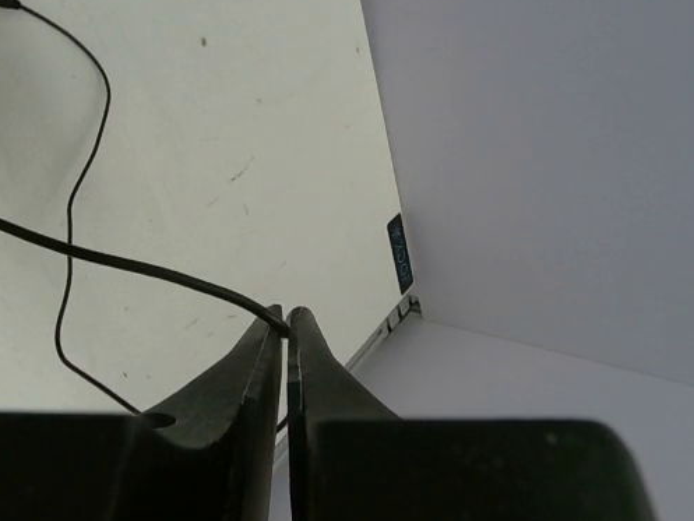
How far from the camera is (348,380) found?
3.69 inches

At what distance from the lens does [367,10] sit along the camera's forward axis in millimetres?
575

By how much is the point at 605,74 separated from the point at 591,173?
96 millimetres

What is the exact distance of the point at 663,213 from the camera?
20.57 inches

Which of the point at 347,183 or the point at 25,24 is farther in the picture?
the point at 347,183

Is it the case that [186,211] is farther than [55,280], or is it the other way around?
[186,211]

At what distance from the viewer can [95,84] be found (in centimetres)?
35.6

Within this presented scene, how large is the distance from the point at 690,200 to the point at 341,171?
324 millimetres

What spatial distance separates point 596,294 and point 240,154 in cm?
41.1

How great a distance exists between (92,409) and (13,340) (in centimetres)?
8.4

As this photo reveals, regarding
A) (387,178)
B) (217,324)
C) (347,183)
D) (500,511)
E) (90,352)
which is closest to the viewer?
(500,511)

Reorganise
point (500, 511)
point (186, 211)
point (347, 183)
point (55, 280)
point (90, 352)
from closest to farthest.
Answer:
point (500, 511)
point (55, 280)
point (90, 352)
point (186, 211)
point (347, 183)

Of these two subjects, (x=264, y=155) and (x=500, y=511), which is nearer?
(x=500, y=511)

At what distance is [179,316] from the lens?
44.0 cm

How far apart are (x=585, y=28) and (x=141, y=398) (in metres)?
0.479

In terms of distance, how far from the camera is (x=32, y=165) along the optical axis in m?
0.331

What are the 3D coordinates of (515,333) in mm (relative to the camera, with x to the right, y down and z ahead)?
(213, 92, 710)

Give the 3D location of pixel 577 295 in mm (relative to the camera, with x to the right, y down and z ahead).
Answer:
(255, 39, 626)

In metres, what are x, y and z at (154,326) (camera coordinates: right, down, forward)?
(-0.153, 0.052, 0.423)

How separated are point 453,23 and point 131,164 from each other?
0.337 metres

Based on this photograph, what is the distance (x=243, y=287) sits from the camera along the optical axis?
0.494 meters

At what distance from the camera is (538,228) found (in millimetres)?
607

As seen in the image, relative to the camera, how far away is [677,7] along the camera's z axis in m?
0.430
